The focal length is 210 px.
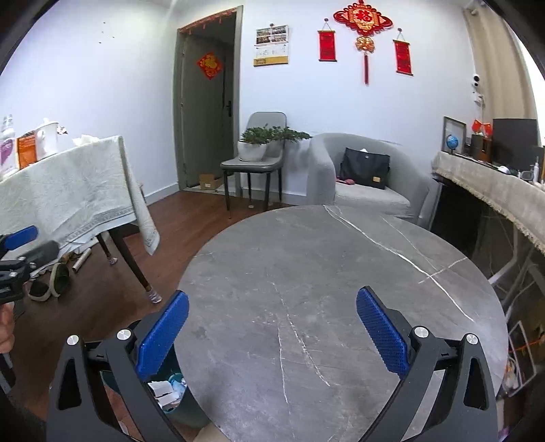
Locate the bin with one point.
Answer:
[170,390]

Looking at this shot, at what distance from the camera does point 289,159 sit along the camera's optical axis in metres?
1.721

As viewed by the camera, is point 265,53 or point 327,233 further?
point 265,53

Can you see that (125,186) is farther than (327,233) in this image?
Yes

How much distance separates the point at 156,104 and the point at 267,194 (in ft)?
5.271

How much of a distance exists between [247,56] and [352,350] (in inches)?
82.29

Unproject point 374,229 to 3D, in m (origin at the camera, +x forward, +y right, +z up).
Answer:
(0.366, 0.195, -0.001)

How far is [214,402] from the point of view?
0.369 feet

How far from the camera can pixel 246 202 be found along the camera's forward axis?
6.244 feet

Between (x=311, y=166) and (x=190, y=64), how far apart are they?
2.076 meters

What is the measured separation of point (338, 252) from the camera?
0.982ft

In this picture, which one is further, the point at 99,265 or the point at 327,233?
the point at 99,265

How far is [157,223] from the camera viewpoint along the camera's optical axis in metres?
1.548

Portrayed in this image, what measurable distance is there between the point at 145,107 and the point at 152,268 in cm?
164.8

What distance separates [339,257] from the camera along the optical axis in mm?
288

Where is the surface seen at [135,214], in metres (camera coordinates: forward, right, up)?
(0.591, -0.454, 0.051)

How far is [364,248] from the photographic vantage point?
30.8cm

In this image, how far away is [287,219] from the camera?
0.396m
